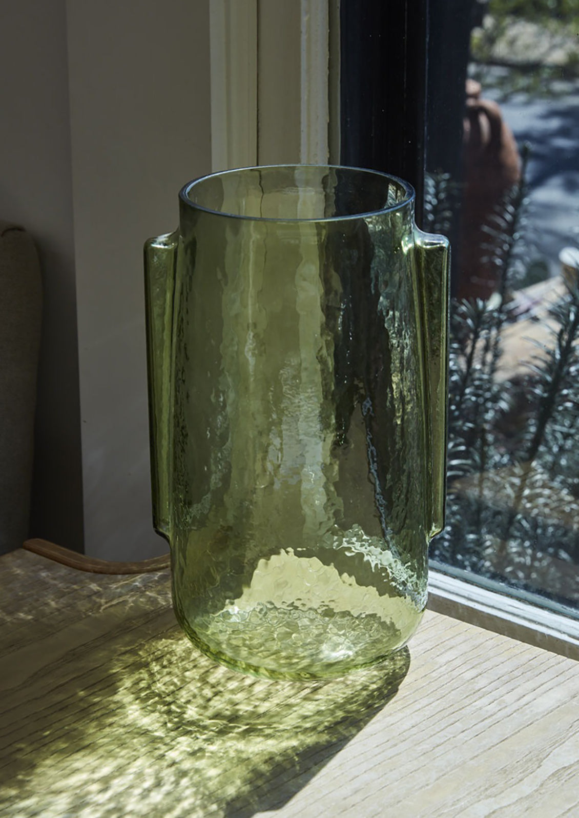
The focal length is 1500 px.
Please tell me the depth of the green glass vase as seen from the camera. Give it in centimetres.
89.2 centimeters
Work out how far the glass vase rim is from the camera's viewpoint. Give it in centimetres.
85.6 centimeters
Work out how far the vase side handle at (x=160, y=367) is from the camera's viewpoint. Give it in centimetres.
96.8 centimeters
What's the depth of the vase base in this frame? Give it in centimetres.
91.8 centimeters
